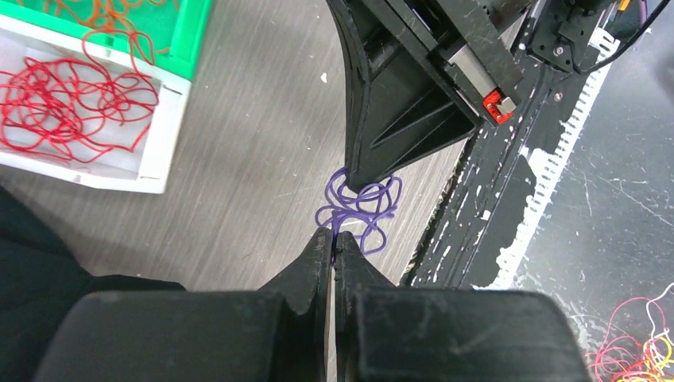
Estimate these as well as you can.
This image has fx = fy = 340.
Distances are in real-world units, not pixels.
The distance separating point [47, 38] and point [223, 59] is roughly 15.2 cm.
Point [223, 59] sits 37.9 cm from the camera.
The camera sees point [555, 298] at a depth of 46.2 cm.
Point [113, 234] appears at a camera distance of 38.0 cm.
